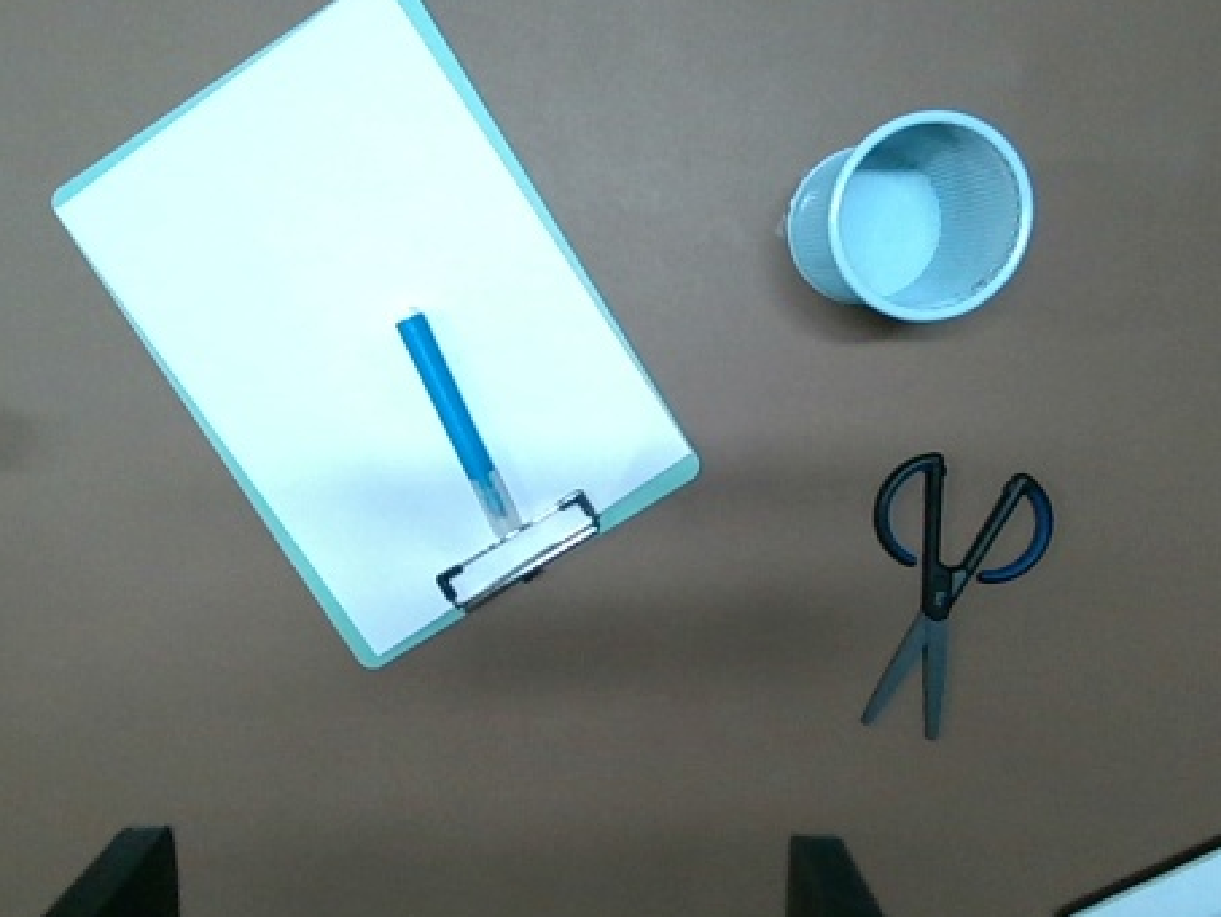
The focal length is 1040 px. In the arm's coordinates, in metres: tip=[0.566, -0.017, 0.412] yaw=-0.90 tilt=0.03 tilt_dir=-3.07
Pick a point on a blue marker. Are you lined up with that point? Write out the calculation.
Blue marker: pixel (420, 337)
Going straight down, the gripper lands at: (546, 486)
Gap right in the picture: about -0.065 m
Gap up in the picture: about 0.082 m
Picture right, in the arm's axes = (cos(yaw), sin(yaw)) = (cos(-0.90), sin(-0.90)) = (0.622, -0.783)
Picture up, in the arm's axes = (-sin(yaw), cos(yaw)) = (0.783, 0.622)
Move = gap right * picture right + gap up * picture up = -0.065 * (0.622, -0.783) + 0.082 * (0.783, 0.622) = (0.024, 0.102) m
New position = tip + move = (0.566, -0.017) + (0.024, 0.102) = (0.590, 0.085) m
Length of the move = sqrt(0.024^2 + 0.102^2) = 0.105 m
Lined up (within 0.02 m)? 0.105 >= 0.02, so no
